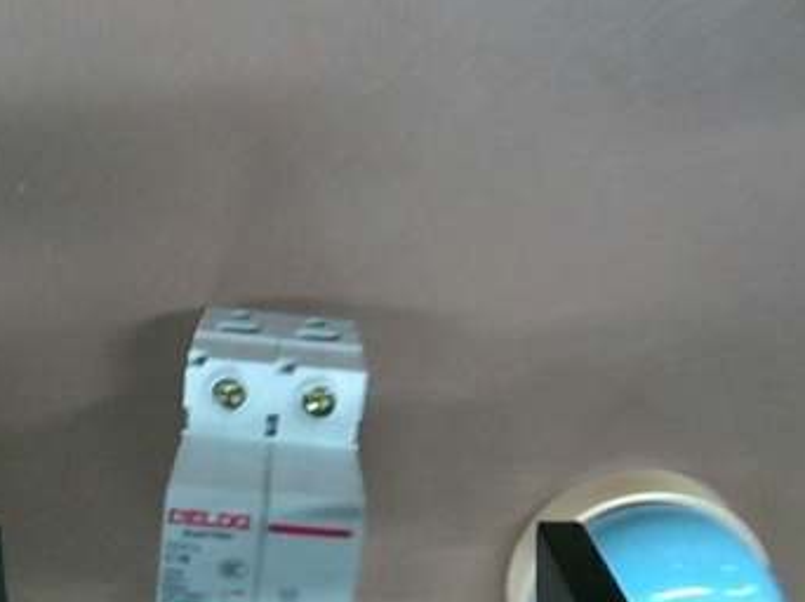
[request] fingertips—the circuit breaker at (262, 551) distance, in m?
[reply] 0.002 m
